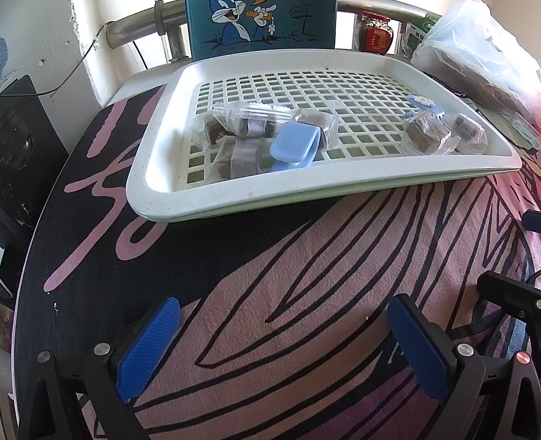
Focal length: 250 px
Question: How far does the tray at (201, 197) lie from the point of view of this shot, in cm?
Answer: 10.7 cm, roughly.

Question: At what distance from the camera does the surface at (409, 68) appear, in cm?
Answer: The camera is 25.3 cm from the surface at (409, 68).

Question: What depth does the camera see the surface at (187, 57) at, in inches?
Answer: Looks like 15.6 in.

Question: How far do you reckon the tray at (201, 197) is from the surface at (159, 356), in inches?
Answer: Close to 2.8 in.

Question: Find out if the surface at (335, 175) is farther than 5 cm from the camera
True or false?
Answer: True

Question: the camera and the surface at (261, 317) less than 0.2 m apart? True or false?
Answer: True

